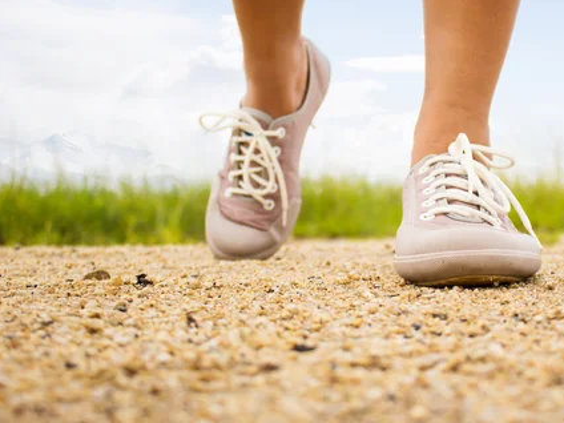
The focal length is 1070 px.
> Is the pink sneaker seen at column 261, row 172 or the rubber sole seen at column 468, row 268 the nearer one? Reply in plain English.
Checking the pink sneaker seen at column 261, row 172 against the rubber sole seen at column 468, row 268, the one with less depth is the rubber sole.
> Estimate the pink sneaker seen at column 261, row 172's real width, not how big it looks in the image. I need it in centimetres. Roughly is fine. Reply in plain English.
The pink sneaker seen at column 261, row 172 is approximately 9 cm in width.
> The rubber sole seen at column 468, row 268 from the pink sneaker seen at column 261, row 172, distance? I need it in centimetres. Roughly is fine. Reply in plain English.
The vector from the rubber sole seen at column 468, row 268 to the pink sneaker seen at column 261, row 172 has a length of 28 cm.
